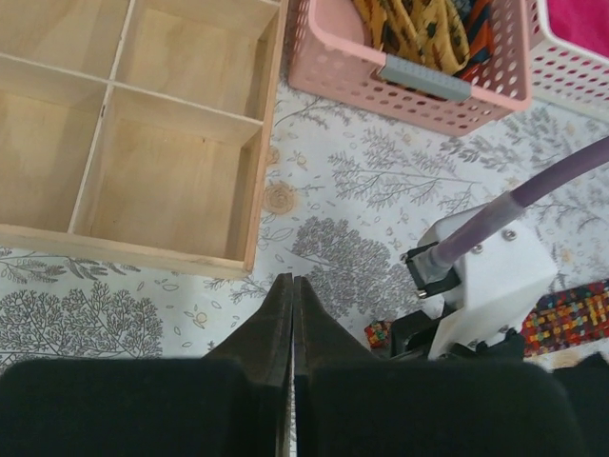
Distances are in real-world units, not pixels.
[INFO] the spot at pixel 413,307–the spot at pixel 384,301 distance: 3 cm.
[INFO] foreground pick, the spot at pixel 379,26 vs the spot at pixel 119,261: The spot at pixel 119,261.
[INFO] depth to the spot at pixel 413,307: 36 cm.
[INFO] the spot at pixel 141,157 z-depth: 31 cm.
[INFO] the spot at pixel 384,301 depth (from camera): 35 cm.
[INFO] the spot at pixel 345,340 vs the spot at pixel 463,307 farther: The spot at pixel 463,307.
